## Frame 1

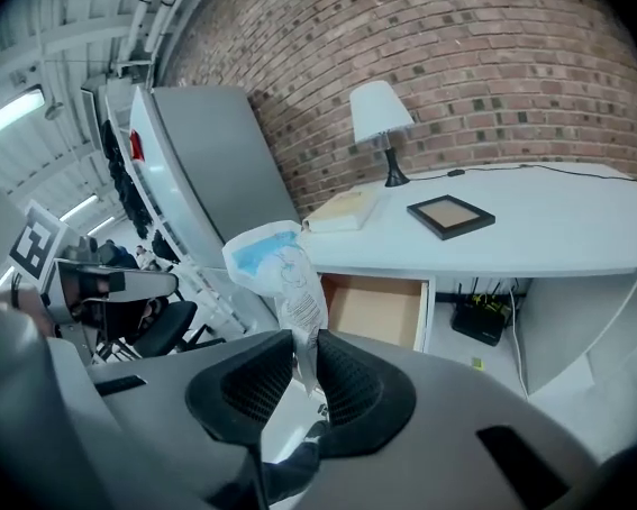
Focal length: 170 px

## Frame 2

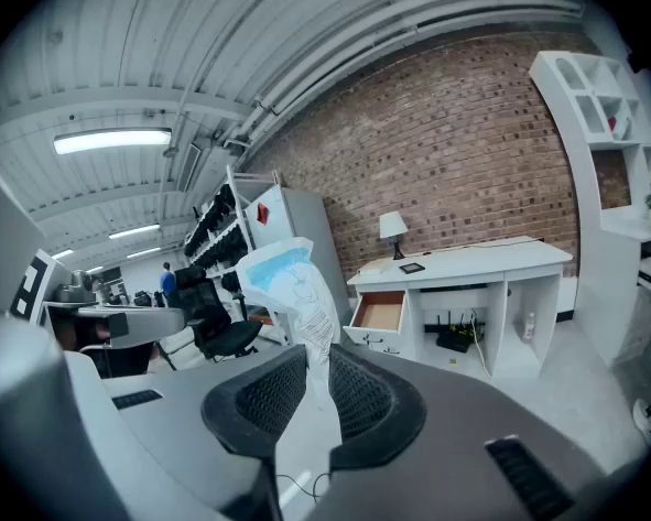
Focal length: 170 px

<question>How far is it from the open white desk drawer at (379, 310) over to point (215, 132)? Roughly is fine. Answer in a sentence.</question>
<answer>In the real scene, the open white desk drawer at (379, 310) and point (215, 132) are separated by 277 cm, point to point.</answer>
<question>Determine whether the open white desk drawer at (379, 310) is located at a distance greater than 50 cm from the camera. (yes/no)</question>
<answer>yes</answer>
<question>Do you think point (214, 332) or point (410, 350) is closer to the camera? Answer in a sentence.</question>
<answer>Checking point (214, 332) against point (410, 350), the one with less depth is point (410, 350).</answer>
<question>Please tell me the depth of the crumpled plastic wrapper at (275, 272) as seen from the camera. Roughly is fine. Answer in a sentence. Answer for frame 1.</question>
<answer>In camera coordinates, the crumpled plastic wrapper at (275, 272) has a depth of 10 cm.</answer>
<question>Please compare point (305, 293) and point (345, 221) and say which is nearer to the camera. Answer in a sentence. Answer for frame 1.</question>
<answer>Of point (305, 293) and point (345, 221), the one in front from the camera's view is point (305, 293).</answer>
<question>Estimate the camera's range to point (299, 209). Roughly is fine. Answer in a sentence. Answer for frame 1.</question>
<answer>The distance between the lens and point (299, 209) is 105 cm.</answer>
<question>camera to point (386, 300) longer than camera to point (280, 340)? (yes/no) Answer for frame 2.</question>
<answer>no</answer>
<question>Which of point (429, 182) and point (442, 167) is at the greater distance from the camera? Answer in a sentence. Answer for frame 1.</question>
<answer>Of point (429, 182) and point (442, 167), the one sitting further away is point (442, 167).</answer>
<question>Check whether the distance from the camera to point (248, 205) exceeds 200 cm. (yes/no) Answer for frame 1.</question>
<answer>no</answer>
